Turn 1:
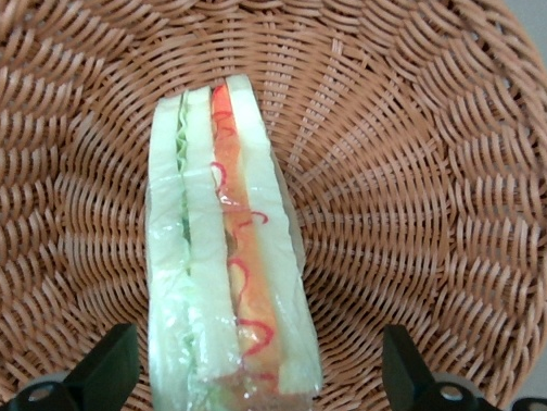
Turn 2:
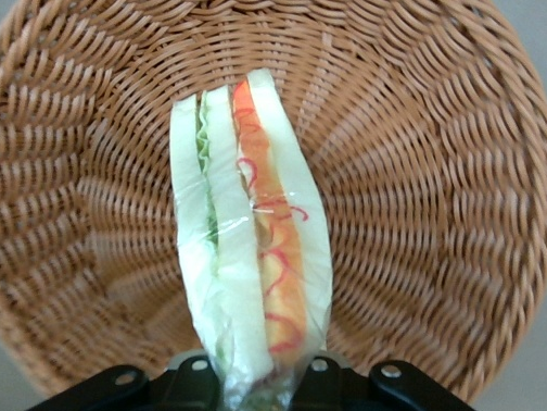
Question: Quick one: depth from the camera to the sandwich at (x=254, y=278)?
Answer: Approx. 13.3 centimetres.

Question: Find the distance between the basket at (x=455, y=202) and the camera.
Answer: Approx. 23.3 centimetres.

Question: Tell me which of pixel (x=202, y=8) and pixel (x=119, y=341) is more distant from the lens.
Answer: Pixel (x=119, y=341).

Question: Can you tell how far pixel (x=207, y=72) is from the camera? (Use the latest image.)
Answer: Approx. 23.2 centimetres.

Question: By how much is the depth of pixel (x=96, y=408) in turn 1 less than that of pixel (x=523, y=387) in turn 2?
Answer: 14.9 centimetres.

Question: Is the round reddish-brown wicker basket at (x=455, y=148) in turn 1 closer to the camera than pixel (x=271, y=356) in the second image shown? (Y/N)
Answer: N.

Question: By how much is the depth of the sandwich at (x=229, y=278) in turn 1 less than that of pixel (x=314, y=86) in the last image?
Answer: 9.5 centimetres.

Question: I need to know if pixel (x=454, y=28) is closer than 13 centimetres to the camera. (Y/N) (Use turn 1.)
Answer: N.

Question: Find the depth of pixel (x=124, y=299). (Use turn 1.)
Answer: Approx. 23.6 centimetres.

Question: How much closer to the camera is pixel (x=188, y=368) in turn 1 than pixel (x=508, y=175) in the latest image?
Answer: 8.0 centimetres.

